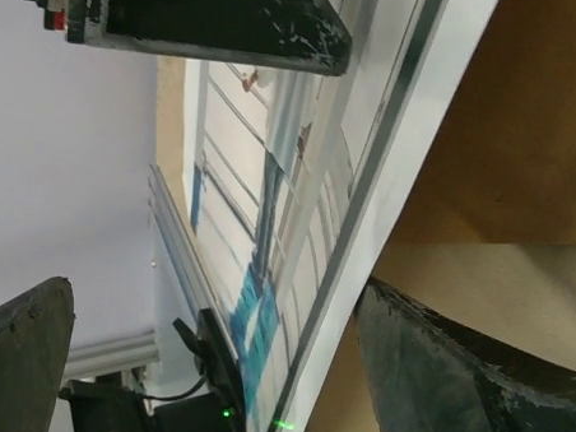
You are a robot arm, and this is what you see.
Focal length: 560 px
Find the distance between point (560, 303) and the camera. 15 cm
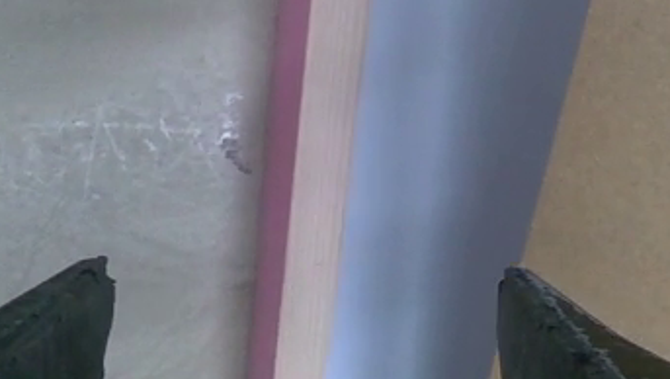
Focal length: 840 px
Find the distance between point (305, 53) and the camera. 20 cm
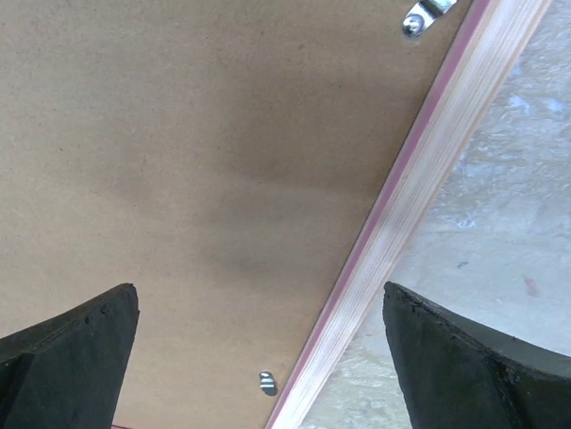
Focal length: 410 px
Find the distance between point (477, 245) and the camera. 18 cm
